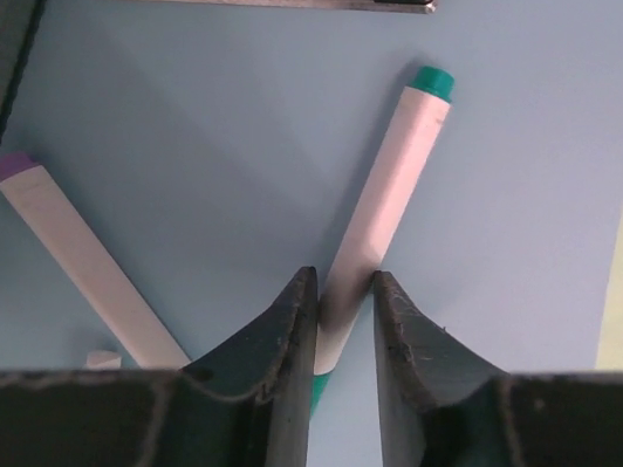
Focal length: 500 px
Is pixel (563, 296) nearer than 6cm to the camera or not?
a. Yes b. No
b. No
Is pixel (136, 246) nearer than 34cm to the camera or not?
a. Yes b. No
a. Yes
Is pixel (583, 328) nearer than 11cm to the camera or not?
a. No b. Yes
a. No
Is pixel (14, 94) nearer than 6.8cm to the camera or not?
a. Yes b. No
b. No
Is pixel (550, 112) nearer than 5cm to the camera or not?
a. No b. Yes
a. No
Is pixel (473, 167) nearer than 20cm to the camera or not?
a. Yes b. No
a. Yes
